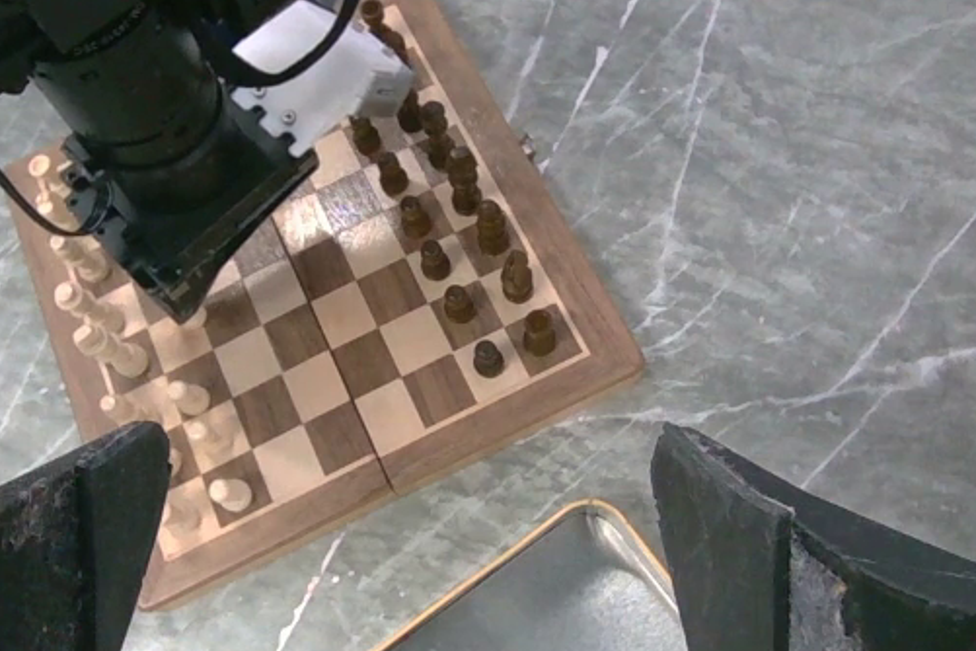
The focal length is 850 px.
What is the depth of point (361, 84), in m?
0.378
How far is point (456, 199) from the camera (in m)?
0.462
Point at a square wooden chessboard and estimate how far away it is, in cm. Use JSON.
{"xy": [353, 408], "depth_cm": 44.2}
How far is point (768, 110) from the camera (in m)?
0.491
